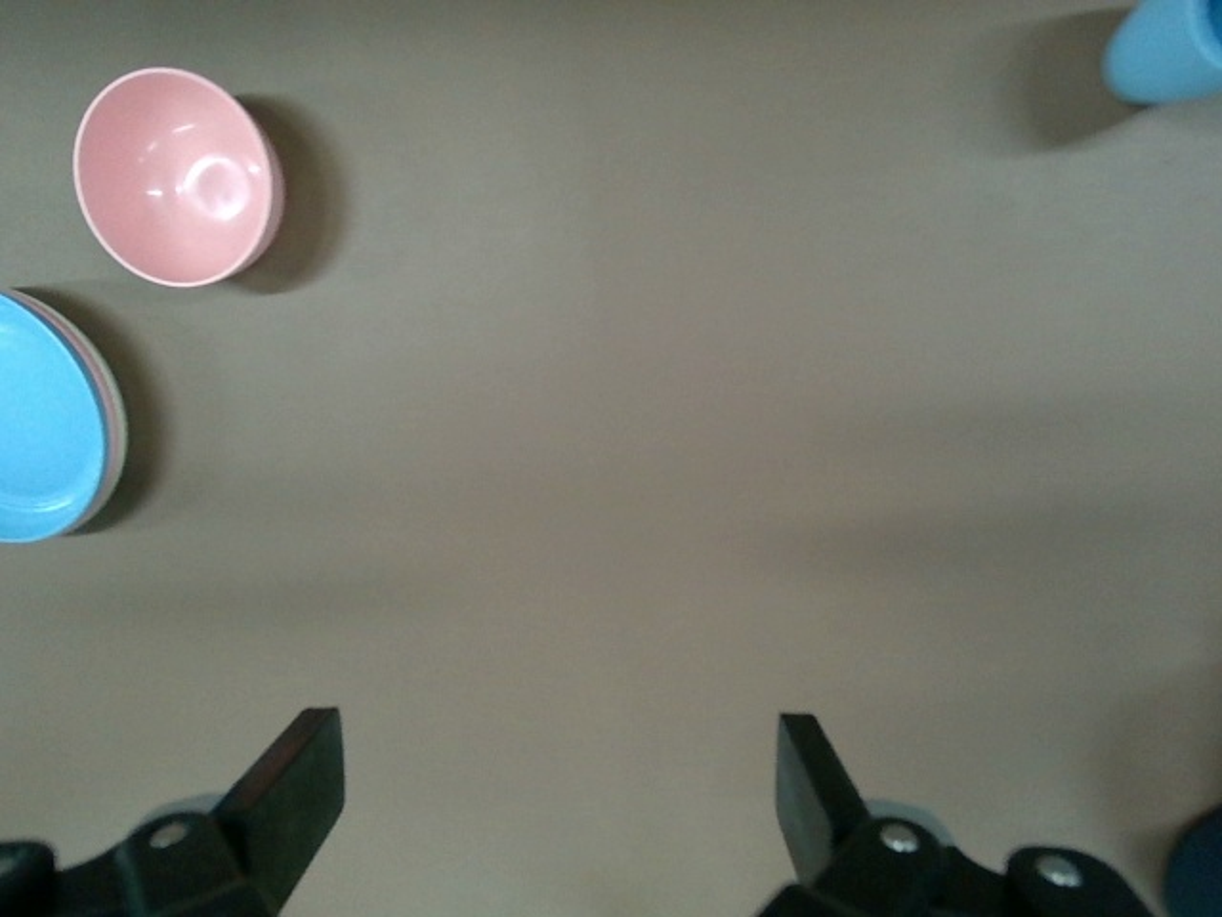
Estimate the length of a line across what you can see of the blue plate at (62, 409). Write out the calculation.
Real size ≈ 16.1 cm
Edge pixels: (63, 318), (63, 532)
Size in pixels = 532 - 318 = 214 px
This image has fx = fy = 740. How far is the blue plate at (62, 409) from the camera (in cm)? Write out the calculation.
Distance = focal length · real size / size in pixels = 740 · 16.1 / 214 = 55.7 cm
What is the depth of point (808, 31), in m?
0.47
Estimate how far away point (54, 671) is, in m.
0.63
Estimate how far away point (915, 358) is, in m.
0.51
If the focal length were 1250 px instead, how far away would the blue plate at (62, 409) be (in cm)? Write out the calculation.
Distance = focal length · real size / size in pixels = 1250 · 16.1 / 214 = 94.0 cm
